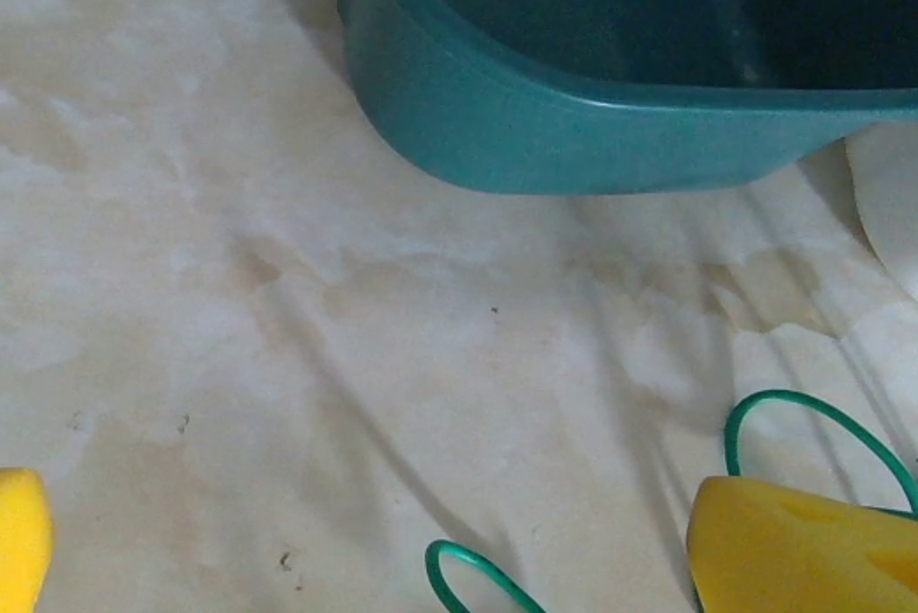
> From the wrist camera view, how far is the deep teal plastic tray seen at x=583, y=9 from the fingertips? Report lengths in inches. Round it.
7 in.
